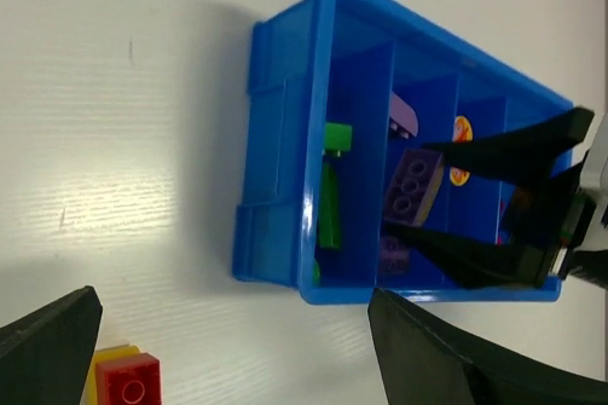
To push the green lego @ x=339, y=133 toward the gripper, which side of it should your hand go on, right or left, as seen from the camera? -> Right.
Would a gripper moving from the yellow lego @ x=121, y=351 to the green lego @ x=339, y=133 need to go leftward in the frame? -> No.
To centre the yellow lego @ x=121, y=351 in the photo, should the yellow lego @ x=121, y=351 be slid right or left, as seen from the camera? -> Right.
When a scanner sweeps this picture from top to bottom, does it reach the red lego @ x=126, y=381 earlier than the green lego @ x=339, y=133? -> No.
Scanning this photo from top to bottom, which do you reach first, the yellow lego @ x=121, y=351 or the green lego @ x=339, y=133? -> The green lego.
